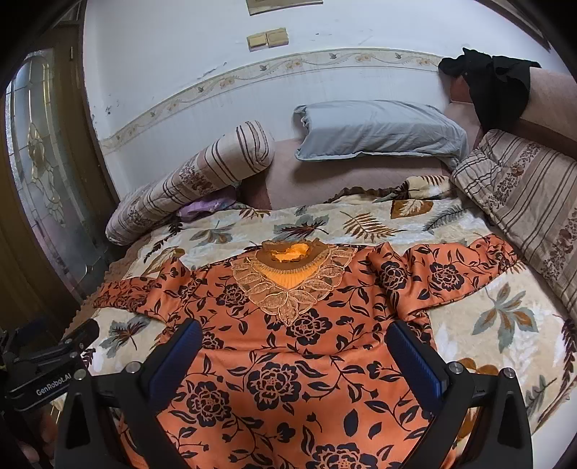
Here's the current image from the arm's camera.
> Measured from the camera, is pixel (268,318) farther than pixel (233,284)? Reply YES or NO.
NO.
> How distant is pixel (465,290) from pixel (129,329)?
Around 695 millimeters.
> Please identify which of pixel (465,290) and pixel (129,329) is nearest the camera.
Pixel (465,290).
> Which one is farther, camera-wise: pixel (131,406) or pixel (431,221)?
Pixel (431,221).
